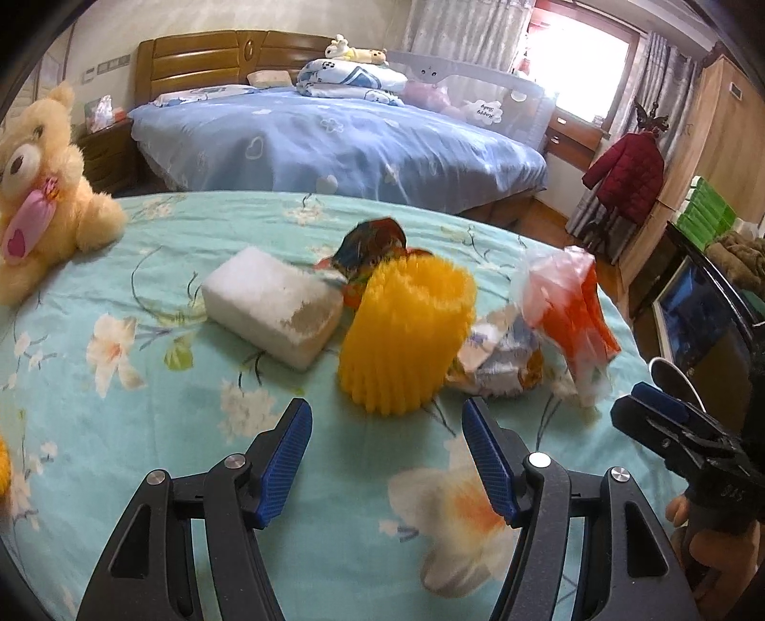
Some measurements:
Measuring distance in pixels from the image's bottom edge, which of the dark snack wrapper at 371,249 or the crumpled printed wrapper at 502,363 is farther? the dark snack wrapper
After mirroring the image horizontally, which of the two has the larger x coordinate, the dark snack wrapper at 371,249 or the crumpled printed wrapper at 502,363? the dark snack wrapper
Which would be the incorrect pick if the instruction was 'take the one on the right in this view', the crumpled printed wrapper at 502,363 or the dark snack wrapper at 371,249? the dark snack wrapper
